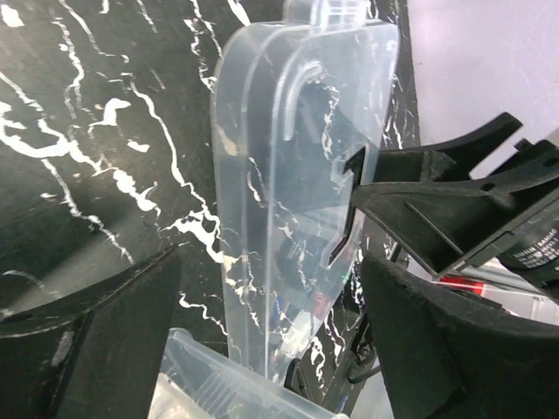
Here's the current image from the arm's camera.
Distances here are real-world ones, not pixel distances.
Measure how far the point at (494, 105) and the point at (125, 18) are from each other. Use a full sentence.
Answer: The straight-line distance between the point at (494, 105) and the point at (125, 18) is 20.7 inches.
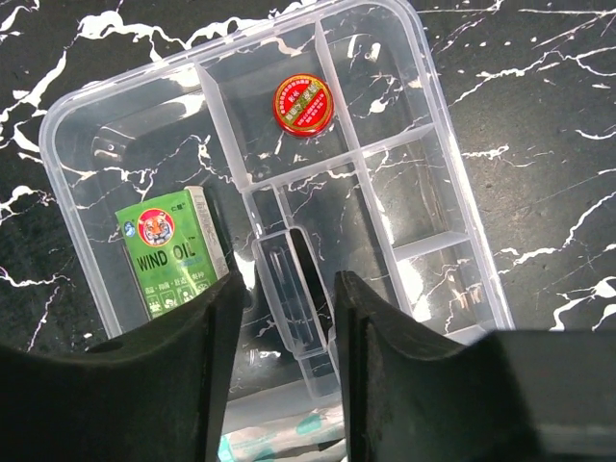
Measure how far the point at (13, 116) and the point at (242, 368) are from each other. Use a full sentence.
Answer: The straight-line distance between the point at (13, 116) and the point at (242, 368) is 6.2 inches.
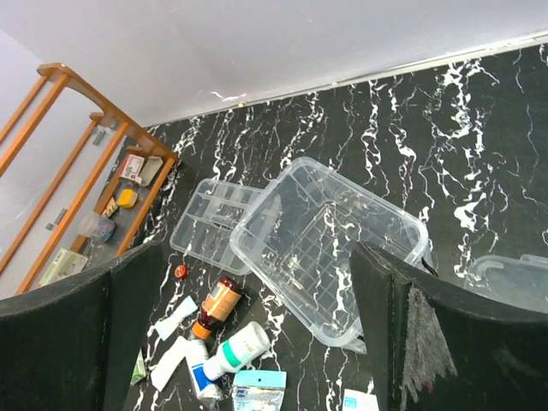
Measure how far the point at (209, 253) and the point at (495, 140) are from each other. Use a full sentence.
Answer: The straight-line distance between the point at (209, 253) and the point at (495, 140) is 19.7 inches.
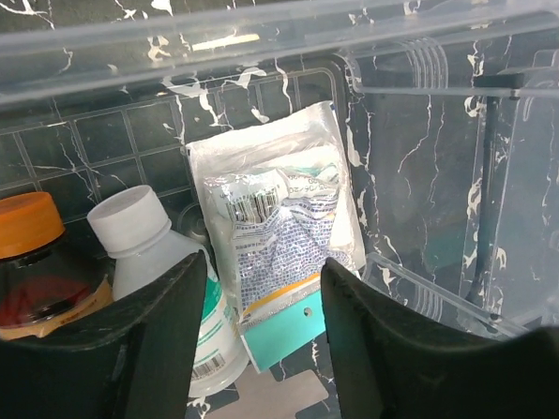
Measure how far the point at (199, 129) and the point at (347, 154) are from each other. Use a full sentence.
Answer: The straight-line distance between the point at (199, 129) and the point at (347, 154) is 3.6 inches.
